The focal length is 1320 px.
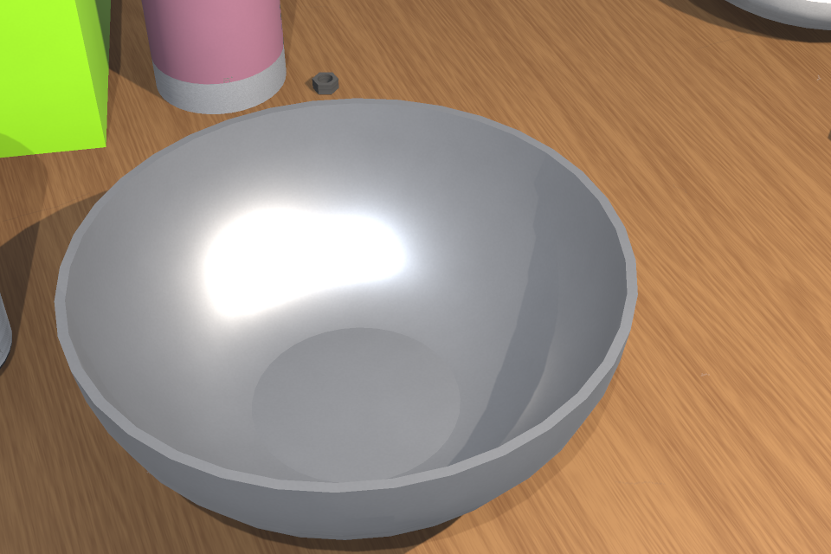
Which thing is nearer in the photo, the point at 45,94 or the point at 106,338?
the point at 106,338

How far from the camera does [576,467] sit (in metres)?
0.410

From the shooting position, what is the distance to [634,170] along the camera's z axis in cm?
51.9

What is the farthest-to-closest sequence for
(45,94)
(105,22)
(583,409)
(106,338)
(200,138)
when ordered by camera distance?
(105,22)
(45,94)
(200,138)
(106,338)
(583,409)

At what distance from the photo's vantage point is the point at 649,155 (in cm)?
52.6

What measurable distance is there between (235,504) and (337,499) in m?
0.028

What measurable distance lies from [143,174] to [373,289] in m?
0.089

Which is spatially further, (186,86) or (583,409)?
(186,86)

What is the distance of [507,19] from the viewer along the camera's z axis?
0.603 metres

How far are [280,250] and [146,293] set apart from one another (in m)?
0.053

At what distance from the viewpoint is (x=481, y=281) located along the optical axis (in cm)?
44.8

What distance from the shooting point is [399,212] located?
1.508ft

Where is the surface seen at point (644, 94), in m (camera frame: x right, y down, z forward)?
(0.096, -0.077, 0.557)

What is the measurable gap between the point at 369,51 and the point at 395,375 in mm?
201

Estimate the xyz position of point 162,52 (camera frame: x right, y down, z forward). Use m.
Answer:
(-0.103, -0.092, 0.539)

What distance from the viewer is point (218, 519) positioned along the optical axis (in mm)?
397

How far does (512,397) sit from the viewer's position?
1.373 ft

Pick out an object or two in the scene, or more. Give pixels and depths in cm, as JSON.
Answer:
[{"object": "bowl", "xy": [347, 313], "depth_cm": 45.4}]
